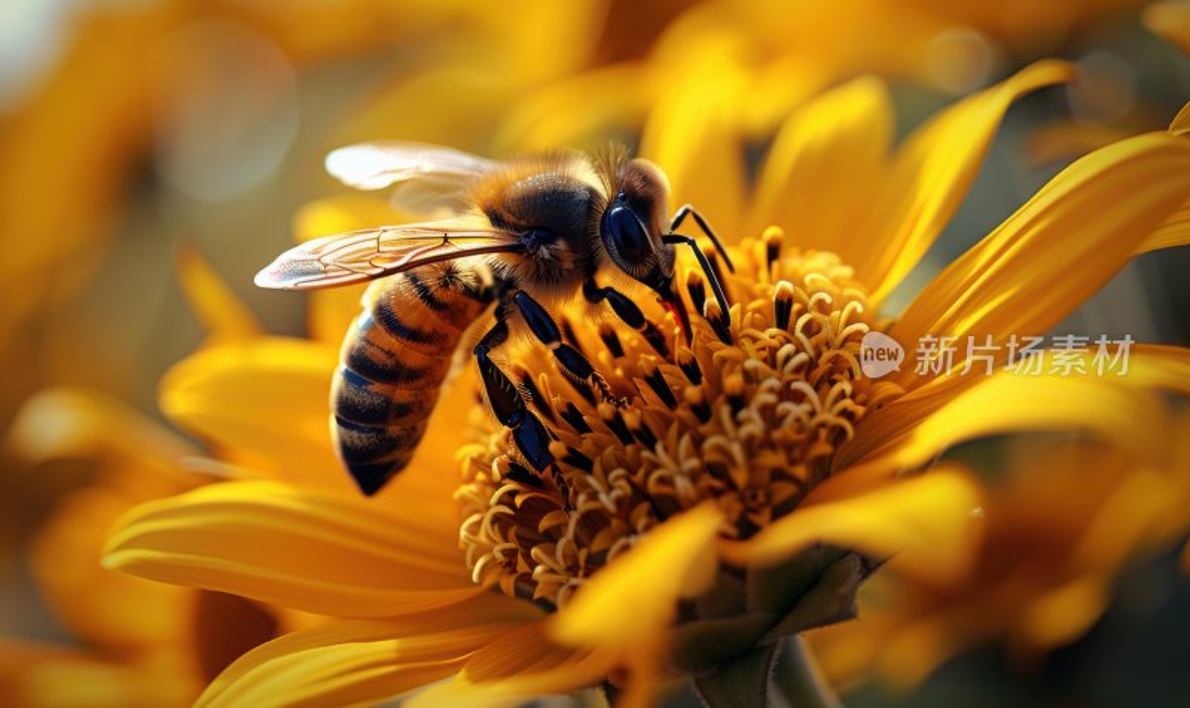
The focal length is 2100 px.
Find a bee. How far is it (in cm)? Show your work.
Location: (479, 272)
Opposite edges: (341, 353), (667, 183)
Size in the image = √((667 − 341)² + (353 − 183)²) = 368 px
Real size ≈ 1.1 cm
Depth = focal length × real size ÷ size in the image = 2100 × 1.1 ÷ 368 = 6.3 cm
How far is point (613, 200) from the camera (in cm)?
5.9
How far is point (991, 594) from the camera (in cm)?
7.5
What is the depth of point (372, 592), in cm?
6.0
